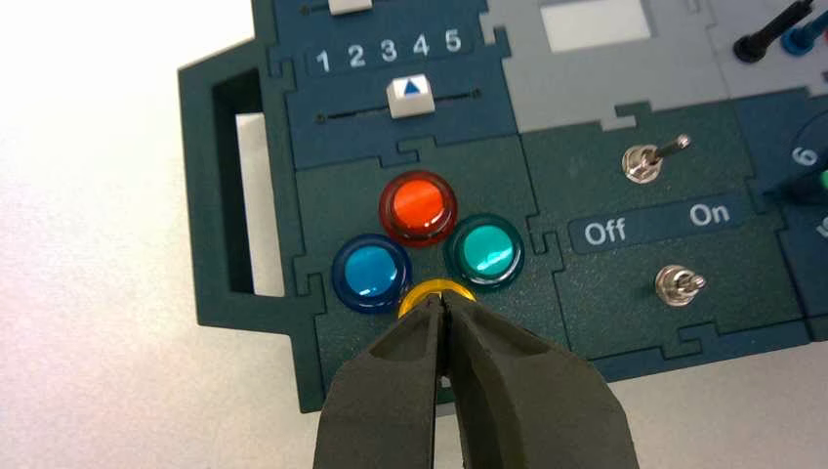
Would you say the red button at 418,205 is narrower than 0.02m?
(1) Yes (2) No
2
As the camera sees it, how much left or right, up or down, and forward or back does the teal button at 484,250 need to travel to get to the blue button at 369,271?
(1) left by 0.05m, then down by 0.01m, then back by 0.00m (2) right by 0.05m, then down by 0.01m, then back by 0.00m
1
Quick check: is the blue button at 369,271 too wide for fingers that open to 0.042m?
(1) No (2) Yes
1
